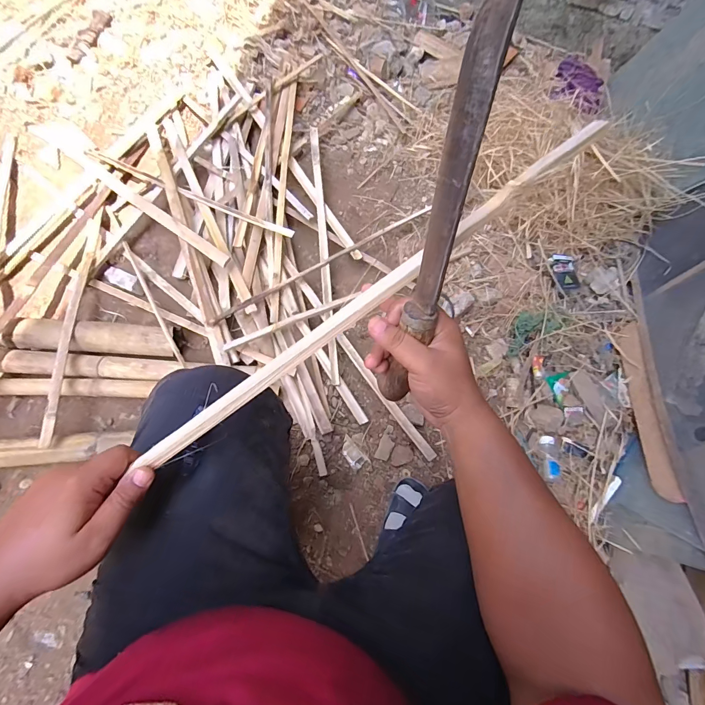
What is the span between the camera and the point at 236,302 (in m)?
0.85

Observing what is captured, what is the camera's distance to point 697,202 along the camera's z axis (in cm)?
89.9

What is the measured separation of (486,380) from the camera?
2.904ft

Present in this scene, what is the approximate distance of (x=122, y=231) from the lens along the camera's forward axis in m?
0.98

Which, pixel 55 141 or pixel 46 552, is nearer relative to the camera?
pixel 46 552

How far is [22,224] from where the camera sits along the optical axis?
96.9cm

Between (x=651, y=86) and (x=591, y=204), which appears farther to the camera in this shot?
(x=651, y=86)

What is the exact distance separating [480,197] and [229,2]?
121.2cm

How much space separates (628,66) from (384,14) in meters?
0.95

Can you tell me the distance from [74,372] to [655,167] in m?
1.44

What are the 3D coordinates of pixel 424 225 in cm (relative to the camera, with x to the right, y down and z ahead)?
(20.8, -36.9, 104.3)

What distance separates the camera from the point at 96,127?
1.13 metres

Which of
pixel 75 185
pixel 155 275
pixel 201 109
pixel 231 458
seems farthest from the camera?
pixel 201 109

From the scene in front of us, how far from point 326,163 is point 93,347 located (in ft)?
2.74

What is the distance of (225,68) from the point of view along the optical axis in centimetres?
120.3

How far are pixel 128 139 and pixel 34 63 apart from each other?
1.705 feet

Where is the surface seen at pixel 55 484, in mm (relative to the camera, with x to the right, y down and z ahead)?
(-236, 105, 287)

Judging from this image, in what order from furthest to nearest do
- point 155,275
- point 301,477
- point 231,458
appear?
1. point 155,275
2. point 301,477
3. point 231,458

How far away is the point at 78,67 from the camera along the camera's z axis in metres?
1.19

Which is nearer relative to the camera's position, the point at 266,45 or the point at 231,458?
the point at 231,458

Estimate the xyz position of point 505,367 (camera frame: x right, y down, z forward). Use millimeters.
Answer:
(380, 38, 894)

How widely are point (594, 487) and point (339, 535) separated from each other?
55.9 cm

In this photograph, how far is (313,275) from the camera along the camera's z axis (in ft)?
3.02
